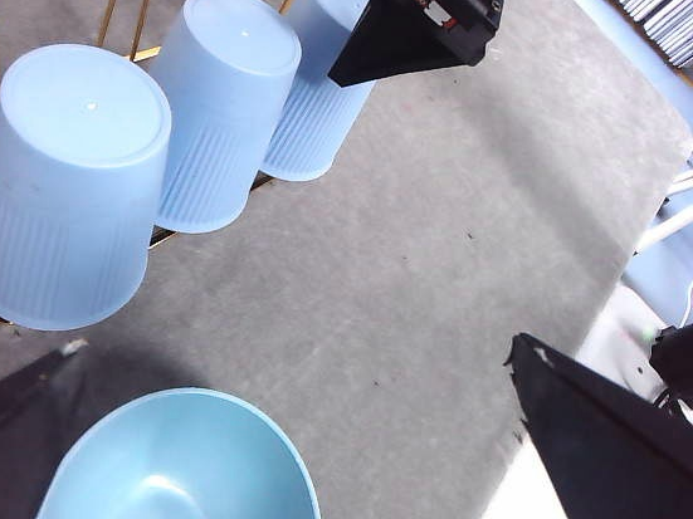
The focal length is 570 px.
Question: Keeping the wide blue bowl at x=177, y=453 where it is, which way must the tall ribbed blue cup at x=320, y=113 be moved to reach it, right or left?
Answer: left

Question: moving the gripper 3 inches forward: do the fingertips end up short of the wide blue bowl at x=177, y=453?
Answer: yes

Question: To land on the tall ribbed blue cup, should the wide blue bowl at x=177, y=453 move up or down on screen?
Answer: up

